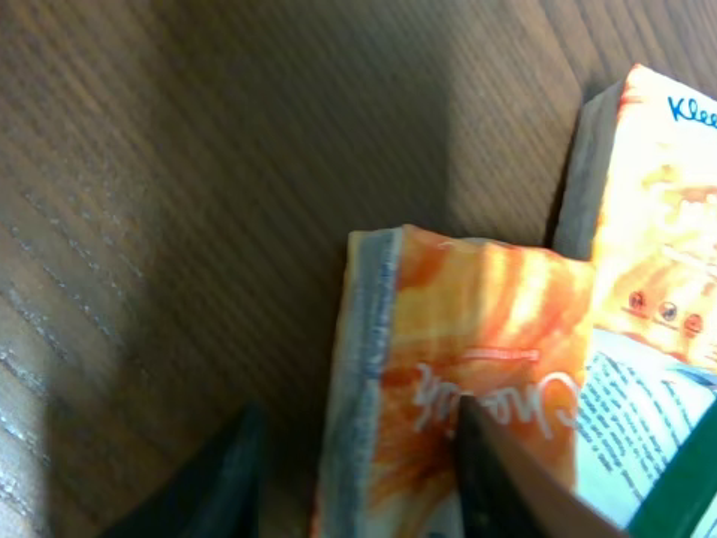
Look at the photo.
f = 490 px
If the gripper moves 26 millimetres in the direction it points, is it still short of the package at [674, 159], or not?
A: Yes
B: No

A

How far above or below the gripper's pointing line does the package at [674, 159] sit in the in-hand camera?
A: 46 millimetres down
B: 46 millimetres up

B

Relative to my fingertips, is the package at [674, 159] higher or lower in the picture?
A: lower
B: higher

B

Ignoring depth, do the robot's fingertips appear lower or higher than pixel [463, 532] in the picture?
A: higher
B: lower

A

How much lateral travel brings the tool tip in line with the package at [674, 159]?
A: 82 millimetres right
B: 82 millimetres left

A

